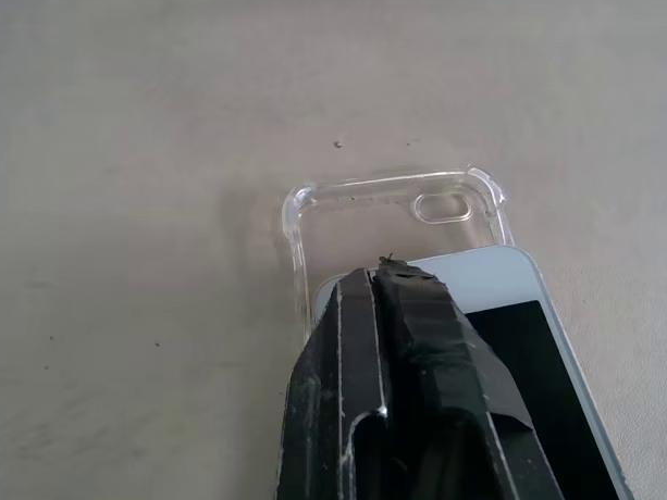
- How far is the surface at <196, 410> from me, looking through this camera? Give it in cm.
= 9.2
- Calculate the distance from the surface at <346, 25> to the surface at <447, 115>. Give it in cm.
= 4.7
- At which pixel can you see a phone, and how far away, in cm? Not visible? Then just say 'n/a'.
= <510, 302>, 9.6 centimetres
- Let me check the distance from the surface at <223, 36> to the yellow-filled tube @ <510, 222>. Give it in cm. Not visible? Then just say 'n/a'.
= n/a
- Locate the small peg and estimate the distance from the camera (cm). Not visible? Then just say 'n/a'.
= n/a
